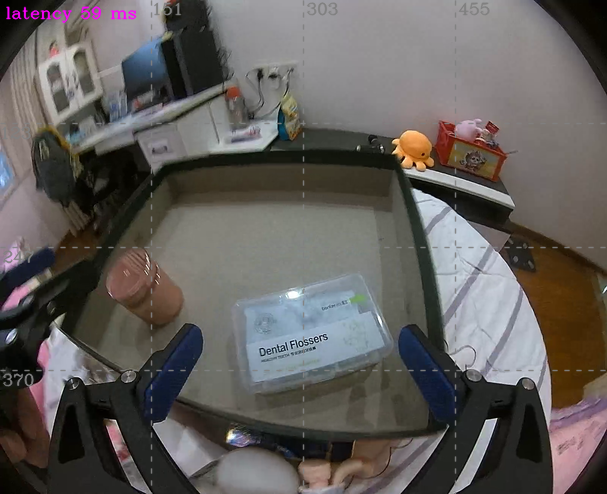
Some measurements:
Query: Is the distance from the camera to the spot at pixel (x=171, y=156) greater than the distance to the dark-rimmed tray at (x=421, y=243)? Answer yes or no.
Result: Yes
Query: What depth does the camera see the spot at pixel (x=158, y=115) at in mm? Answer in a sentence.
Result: Seen from the camera, the spot at pixel (x=158, y=115) lies at a depth of 731 mm.
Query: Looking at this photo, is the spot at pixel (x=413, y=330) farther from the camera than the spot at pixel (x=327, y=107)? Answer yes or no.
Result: No
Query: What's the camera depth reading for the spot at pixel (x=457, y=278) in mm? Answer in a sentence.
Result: Looking through the camera, the spot at pixel (x=457, y=278) is about 176 mm away.
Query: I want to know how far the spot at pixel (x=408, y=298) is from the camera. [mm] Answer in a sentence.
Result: The estimated depth of the spot at pixel (x=408, y=298) from the camera is 155 mm.
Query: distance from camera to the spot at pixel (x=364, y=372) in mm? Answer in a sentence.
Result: The camera sees the spot at pixel (x=364, y=372) at a depth of 140 mm.
